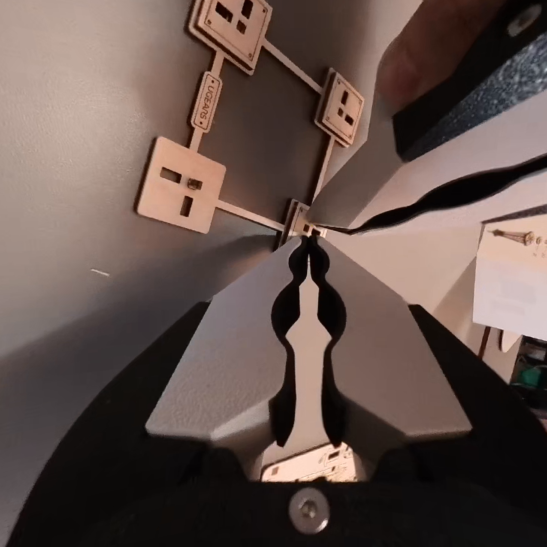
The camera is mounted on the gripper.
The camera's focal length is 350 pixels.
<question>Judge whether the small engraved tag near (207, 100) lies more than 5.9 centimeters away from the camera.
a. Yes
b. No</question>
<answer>a. Yes</answer>
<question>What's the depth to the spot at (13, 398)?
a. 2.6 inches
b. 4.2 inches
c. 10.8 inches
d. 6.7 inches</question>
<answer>b. 4.2 inches</answer>
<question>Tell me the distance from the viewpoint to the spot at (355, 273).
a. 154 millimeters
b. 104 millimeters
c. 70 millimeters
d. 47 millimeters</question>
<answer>b. 104 millimeters</answer>
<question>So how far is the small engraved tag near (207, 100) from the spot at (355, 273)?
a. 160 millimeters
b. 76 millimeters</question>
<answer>b. 76 millimeters</answer>
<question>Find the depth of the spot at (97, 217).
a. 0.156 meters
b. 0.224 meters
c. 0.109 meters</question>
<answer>c. 0.109 meters</answer>
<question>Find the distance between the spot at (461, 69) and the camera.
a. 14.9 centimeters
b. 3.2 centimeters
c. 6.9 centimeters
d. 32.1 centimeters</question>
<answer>c. 6.9 centimeters</answer>
